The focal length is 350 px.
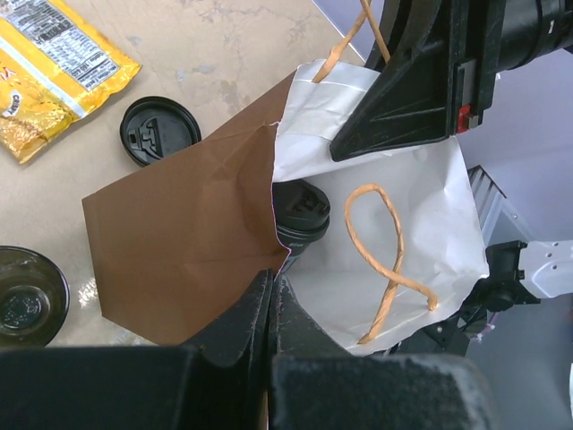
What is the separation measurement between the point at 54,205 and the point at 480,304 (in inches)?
23.02

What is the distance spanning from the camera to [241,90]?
513mm

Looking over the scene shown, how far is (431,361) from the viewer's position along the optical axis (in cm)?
3.3

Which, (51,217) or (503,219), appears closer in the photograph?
(51,217)

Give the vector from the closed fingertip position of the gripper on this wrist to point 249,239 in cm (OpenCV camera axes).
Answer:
(-1.3, -1.4, 2.5)

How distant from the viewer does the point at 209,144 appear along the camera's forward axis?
7.15 inches

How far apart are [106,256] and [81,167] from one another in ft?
0.466

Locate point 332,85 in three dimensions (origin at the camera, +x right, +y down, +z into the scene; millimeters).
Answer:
(27, -88, 233)

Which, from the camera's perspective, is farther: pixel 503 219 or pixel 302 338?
pixel 503 219

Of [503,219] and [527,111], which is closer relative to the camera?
[527,111]

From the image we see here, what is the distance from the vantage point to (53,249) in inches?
13.89

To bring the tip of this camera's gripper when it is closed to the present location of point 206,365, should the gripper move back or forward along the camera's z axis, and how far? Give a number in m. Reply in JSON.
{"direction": "back", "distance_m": 0.107}

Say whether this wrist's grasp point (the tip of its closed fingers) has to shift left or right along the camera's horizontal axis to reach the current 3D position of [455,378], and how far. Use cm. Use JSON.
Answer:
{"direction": "right", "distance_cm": 2.3}

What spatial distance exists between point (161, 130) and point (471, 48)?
1.119 feet

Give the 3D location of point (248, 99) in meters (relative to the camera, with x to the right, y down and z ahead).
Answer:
(-0.065, -0.174, 0.515)

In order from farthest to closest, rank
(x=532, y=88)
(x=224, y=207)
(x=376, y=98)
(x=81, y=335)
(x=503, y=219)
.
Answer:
(x=503, y=219) > (x=532, y=88) > (x=81, y=335) > (x=376, y=98) > (x=224, y=207)

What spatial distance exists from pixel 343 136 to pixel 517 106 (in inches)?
22.01

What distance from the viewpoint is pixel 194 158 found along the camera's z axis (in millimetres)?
189

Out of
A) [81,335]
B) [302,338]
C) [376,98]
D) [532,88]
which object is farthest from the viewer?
[532,88]

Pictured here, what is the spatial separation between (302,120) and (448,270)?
153mm

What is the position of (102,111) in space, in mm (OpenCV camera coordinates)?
(-225, -126, 411)

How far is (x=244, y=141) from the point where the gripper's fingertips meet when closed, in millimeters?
66

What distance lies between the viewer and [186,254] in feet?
0.673

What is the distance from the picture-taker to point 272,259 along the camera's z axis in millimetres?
164

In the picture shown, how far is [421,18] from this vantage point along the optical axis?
19.3cm

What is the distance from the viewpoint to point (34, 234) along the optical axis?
1.145 feet

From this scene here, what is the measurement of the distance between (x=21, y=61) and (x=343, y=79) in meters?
0.348
